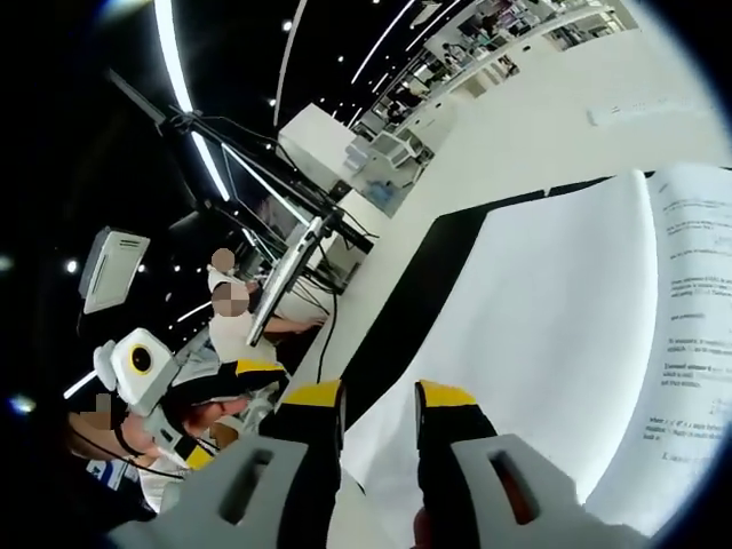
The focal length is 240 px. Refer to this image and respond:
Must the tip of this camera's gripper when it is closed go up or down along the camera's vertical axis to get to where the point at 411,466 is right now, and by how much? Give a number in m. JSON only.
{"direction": "down", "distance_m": 0.071}

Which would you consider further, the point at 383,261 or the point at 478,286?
the point at 383,261

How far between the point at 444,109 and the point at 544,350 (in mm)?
2558

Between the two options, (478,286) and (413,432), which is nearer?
(413,432)

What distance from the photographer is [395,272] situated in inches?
14.18

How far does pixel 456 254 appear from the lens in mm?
259

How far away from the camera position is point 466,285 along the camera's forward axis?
0.706 ft

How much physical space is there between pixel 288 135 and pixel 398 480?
4796 millimetres

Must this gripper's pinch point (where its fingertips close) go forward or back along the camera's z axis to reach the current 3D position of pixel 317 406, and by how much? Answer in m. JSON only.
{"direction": "back", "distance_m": 0.045}

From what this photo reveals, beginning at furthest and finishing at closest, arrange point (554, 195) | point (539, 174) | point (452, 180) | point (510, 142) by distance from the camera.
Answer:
point (452, 180) → point (510, 142) → point (539, 174) → point (554, 195)

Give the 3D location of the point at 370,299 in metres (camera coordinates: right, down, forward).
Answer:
(-0.008, 0.031, 0.377)

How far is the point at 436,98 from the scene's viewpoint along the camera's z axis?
1.957 meters

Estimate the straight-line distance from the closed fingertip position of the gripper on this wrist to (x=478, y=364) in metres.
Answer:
0.073

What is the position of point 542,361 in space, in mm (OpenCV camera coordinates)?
(98, 48, 110)

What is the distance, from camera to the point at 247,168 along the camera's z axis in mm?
364

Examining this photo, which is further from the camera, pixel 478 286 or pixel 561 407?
pixel 478 286

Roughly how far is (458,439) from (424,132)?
2.900m

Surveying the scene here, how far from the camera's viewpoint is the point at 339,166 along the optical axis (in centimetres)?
393.0

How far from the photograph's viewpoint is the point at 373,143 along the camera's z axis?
2.956 m

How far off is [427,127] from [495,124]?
2.333 metres

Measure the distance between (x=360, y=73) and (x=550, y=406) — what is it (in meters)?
6.039

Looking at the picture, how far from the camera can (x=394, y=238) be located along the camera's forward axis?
1.494 feet

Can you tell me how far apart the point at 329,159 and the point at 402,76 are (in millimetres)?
2552

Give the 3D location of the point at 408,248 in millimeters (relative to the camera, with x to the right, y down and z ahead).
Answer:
(53, -48, 375)

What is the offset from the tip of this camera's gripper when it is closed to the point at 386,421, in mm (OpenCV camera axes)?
(5, 63, 60)

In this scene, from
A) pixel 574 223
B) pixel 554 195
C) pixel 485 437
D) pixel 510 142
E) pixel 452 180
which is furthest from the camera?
pixel 452 180

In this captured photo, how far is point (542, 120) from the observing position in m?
0.245
